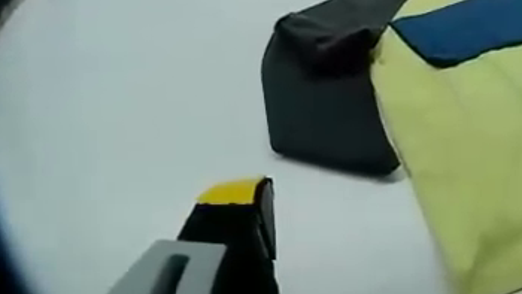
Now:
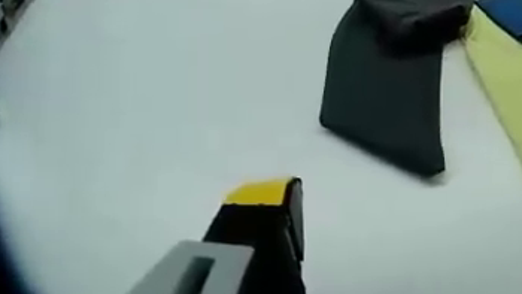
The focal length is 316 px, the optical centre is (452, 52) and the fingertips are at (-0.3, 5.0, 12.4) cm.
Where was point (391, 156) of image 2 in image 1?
[344, 167]
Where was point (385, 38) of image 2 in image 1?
[306, 62]
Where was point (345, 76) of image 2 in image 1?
[280, 99]
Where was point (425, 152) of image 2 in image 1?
[376, 161]
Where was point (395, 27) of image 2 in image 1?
[312, 52]
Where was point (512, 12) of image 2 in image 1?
[426, 34]
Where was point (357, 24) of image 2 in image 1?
[280, 50]
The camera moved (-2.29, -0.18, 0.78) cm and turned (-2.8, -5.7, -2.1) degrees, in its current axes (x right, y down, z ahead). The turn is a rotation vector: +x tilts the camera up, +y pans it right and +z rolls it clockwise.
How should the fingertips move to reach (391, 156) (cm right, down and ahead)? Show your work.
In image 1: (344, 167)
Lens distortion: too large to triangulate
Depth by eye ~ 21.3 cm
Right of the camera ~ -4.4 cm
Down from the camera ~ 7.4 cm
From the fingertips = (right, down, depth) - fingertips = (-4.4, 7.4, 21.3) - (-0.3, 5.0, 12.4) = (-4.1, 2.4, 8.9) cm
Would the fingertips close on that exact spot? no
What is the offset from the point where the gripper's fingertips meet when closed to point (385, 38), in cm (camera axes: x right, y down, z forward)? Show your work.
In image 1: (306, 62)
Lens distortion: too large to triangulate
Depth by eye ~ 30.0 cm
Right of the camera ~ -6.5 cm
Down from the camera ~ -1.4 cm
From the fingertips = (right, down, depth) - fingertips = (-6.5, -1.4, 30.0) - (-0.3, 5.0, 12.4) = (-6.2, -6.4, 17.6) cm
Would the fingertips close on that exact spot? no
